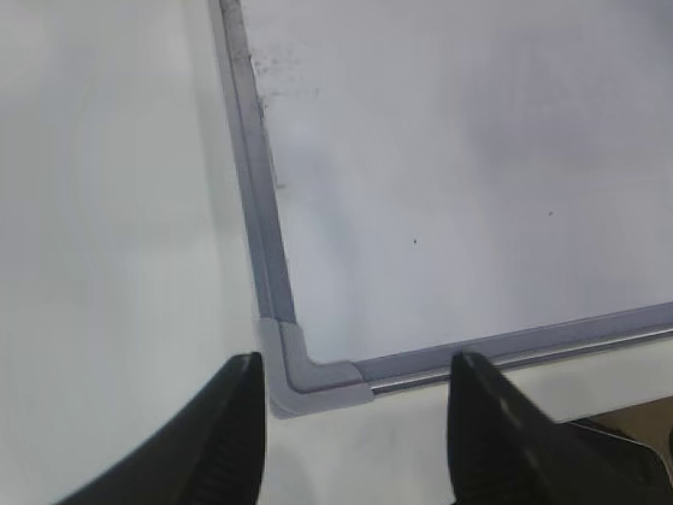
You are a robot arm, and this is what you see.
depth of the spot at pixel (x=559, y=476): 3.0 in.
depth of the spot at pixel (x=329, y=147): 12.3 in.
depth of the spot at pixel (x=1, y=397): 10.9 in.
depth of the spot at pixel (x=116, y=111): 12.4 in.
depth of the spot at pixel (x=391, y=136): 12.5 in.
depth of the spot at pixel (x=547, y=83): 13.0 in.
